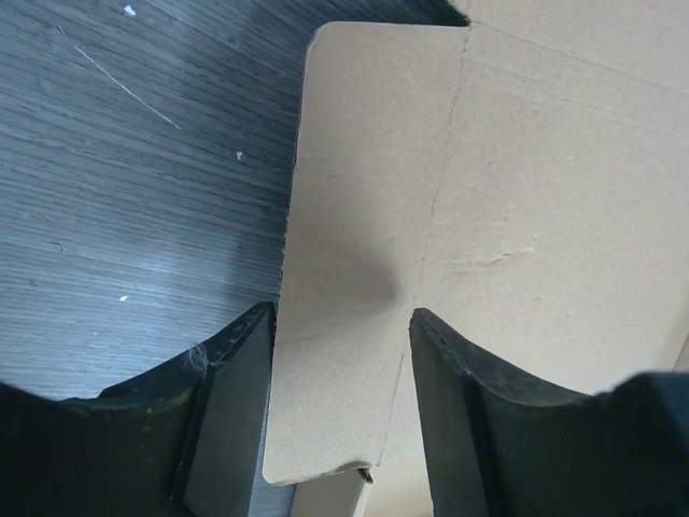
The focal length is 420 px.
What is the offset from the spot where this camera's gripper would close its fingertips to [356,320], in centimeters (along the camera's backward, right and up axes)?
(-1.9, 0.7, -0.7)

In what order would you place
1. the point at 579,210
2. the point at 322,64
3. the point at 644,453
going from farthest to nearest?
the point at 579,210, the point at 322,64, the point at 644,453

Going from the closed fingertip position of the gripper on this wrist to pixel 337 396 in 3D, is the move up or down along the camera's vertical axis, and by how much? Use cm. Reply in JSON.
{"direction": "down", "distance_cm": 3.9}

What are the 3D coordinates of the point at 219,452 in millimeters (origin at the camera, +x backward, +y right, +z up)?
(-83, -25, -38)

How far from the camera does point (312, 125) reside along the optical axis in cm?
15.0

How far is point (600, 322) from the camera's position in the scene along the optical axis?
23.4 centimetres

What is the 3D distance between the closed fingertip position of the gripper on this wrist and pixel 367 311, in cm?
2.3

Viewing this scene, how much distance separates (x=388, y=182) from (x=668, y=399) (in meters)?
0.131

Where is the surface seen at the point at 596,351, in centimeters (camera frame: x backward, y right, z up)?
(-24.3, 14.6, -5.3)

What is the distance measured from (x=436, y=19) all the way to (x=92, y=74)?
0.129 meters

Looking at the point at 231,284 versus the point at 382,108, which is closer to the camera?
the point at 382,108

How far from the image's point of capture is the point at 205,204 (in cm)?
16.4

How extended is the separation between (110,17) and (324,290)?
11.1cm

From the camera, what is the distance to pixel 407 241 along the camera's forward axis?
16.6 cm

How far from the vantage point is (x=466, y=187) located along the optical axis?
0.168 m

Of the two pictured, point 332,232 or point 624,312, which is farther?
point 624,312

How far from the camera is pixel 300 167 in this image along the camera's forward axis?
0.496 feet

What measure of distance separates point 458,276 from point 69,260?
0.151m

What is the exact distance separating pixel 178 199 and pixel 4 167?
0.052 metres

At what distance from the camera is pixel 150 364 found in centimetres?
18.5

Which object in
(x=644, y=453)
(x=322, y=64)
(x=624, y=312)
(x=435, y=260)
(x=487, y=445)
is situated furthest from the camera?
(x=624, y=312)

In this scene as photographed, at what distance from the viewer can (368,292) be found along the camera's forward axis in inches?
6.59

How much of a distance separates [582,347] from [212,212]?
8.25 inches

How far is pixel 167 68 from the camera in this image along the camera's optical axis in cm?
13.8

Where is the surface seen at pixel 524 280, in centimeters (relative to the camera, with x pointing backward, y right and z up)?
(-19.7, 8.4, -0.9)

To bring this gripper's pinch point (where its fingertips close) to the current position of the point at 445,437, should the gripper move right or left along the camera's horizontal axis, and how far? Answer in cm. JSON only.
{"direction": "right", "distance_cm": 2.4}

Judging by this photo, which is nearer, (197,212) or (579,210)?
(197,212)
